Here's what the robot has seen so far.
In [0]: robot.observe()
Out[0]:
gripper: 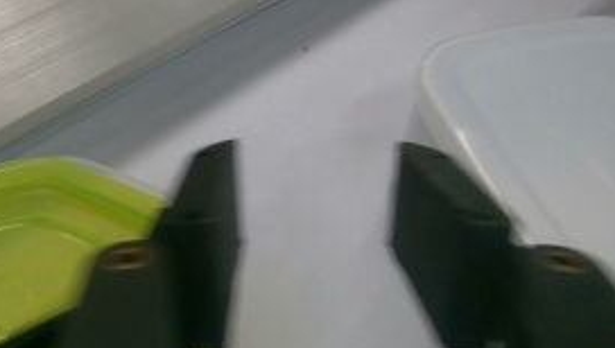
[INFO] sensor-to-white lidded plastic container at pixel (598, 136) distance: 16.4cm
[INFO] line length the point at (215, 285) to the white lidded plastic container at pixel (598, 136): 14.0cm
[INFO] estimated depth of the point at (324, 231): 20.7cm
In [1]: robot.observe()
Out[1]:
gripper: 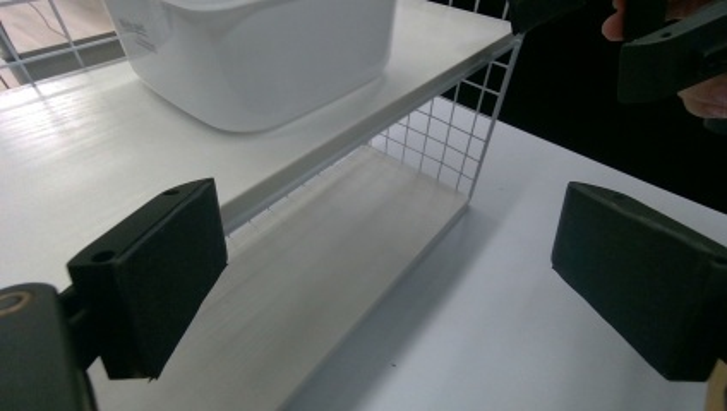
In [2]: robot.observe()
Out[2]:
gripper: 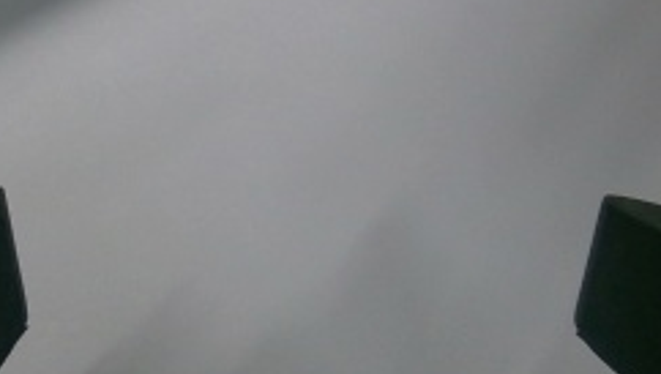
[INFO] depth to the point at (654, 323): 8.5cm
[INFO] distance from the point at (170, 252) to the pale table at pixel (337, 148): 5.5cm
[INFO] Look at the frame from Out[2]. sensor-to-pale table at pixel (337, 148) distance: 16.6cm
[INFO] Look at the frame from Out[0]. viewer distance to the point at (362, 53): 28.6cm
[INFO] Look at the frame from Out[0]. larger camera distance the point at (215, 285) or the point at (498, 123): The point at (498, 123)
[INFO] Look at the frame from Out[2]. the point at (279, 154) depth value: 16.1cm
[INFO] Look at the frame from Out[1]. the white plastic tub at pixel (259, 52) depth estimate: 14.0cm
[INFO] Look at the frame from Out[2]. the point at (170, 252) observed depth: 13.8cm
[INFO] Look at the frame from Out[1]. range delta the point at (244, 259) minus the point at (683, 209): -9.2cm
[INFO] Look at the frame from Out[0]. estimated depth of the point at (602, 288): 7.1cm
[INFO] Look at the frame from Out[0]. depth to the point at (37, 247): 16.7cm
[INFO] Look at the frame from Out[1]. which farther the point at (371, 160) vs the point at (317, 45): The point at (371, 160)
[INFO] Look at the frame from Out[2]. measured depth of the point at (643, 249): 8.8cm
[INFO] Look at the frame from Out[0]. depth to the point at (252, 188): 21.8cm
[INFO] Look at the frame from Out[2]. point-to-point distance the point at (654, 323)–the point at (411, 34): 13.4cm
